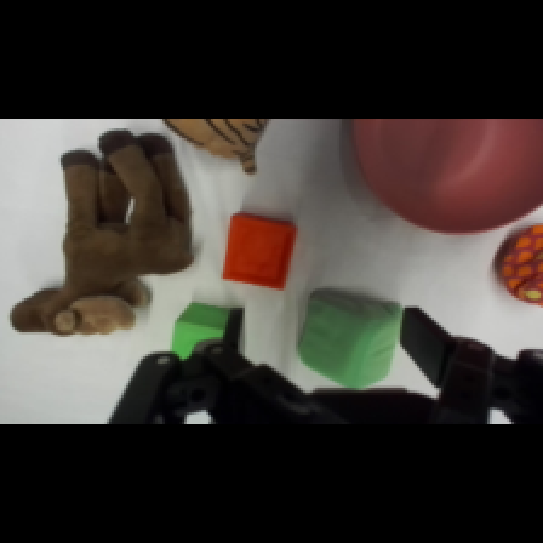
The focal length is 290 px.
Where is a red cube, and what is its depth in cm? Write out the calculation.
Location: (260, 250)
Opposite edges: (252, 284), (265, 218)
Size in the image = sqrt((265 - 252)^2 + (284 - 218)^2) = 67 px
Actual size ≈ 5.9 cm
Distance from the camera = focal length * actual size / size in the image = 290 * 5.9 / 67 = 25.5 cm
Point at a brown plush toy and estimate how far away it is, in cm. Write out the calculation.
Location: (115, 231)
Opposite edges: (67, 226), (187, 265)
Size in the image = sqrt((187 - 67)^2 + (265 - 226)^2) = 126 px
Actual size ≈ 10.5 cm
Distance from the camera = focal length * actual size / size in the image = 290 * 10.5 / 126 = 24.2 cm
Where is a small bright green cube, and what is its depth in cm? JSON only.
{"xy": [202, 328], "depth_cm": 26.7}
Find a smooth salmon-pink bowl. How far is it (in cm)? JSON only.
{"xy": [452, 170], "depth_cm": 27.4}
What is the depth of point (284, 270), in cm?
25.3
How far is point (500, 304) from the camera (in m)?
0.307
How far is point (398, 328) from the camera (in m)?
0.294
